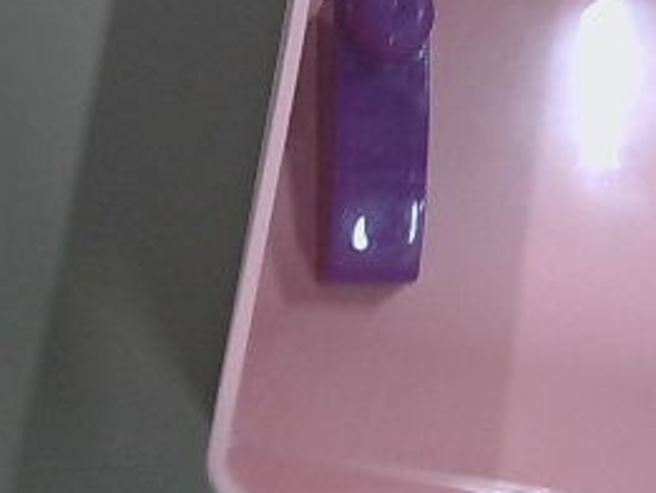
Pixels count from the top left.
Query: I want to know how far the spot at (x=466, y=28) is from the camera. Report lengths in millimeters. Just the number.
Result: 410
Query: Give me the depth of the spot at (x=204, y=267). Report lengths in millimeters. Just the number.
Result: 392
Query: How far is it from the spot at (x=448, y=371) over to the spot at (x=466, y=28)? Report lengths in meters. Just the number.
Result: 0.120
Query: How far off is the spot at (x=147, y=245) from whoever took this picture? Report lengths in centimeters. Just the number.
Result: 39.0
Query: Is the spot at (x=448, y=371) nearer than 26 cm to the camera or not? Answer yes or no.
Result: no
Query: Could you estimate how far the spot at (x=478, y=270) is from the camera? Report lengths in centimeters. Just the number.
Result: 40.3
